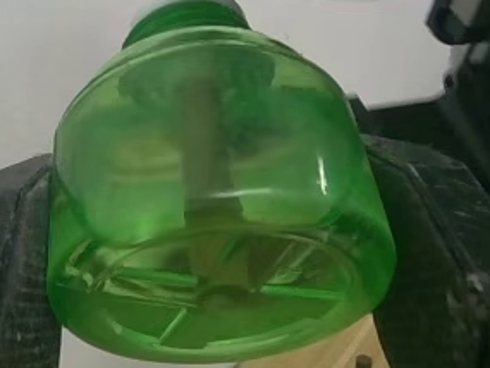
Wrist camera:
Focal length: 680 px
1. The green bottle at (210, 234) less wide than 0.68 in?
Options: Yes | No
No
